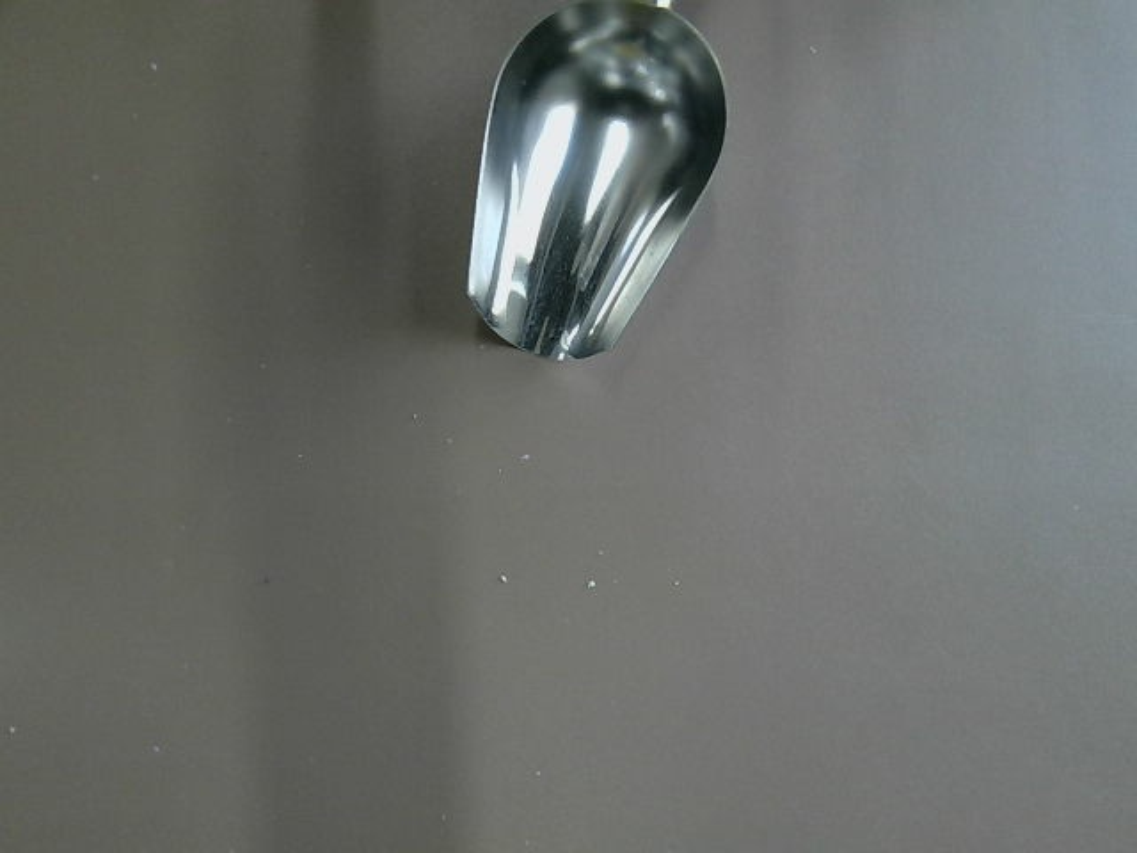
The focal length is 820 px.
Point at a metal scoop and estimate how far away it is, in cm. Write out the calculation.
Pixel: (606, 128)
Edge pixels: (483, 155), (697, 198)
Span in pixels = √((697 - 483)² + (198 - 155)²) = 218 px
True span ≈ 9.1 cm
Depth = focal length · true span / span in pixels = 820 · 9.1 / 218 = 34.2 cm
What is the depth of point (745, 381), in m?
0.371
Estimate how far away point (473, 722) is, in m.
0.366
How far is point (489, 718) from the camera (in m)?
0.366
